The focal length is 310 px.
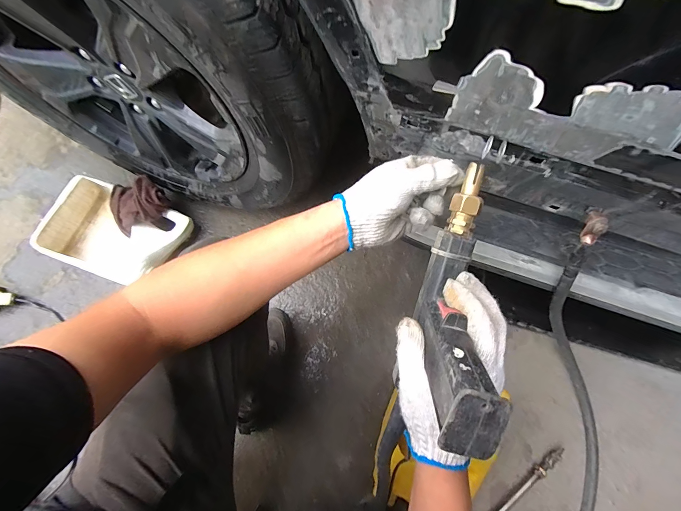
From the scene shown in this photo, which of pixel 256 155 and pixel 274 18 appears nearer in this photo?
pixel 274 18

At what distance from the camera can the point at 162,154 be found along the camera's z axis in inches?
27.21

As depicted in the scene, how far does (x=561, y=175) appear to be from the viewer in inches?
14.44

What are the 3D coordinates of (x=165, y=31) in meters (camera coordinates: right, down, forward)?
(-0.188, -0.239, 0.336)

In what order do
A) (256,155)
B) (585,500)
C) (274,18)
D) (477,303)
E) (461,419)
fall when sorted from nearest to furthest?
(461,419) → (477,303) → (274,18) → (256,155) → (585,500)

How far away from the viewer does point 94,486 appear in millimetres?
334

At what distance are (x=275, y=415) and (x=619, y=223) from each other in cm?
72.1

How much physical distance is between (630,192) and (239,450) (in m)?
0.823

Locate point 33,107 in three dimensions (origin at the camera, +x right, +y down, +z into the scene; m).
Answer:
(-0.626, -0.301, 0.641)

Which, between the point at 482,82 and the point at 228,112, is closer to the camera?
the point at 482,82

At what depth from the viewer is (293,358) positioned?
0.741 metres

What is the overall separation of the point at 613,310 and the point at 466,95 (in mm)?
491

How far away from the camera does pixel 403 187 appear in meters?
0.315

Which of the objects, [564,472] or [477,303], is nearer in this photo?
[477,303]

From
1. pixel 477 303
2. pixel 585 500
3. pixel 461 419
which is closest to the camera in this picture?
pixel 461 419

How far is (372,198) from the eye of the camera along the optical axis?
1.039ft

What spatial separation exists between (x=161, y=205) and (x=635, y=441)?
121.4cm

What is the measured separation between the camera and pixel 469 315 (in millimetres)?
250

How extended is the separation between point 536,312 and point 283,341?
57.5cm

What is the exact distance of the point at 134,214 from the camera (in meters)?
0.715

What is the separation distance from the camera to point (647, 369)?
0.737 meters

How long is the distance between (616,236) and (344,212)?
53.7 centimetres

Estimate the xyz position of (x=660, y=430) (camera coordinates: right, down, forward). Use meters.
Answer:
(0.733, 0.400, 0.720)
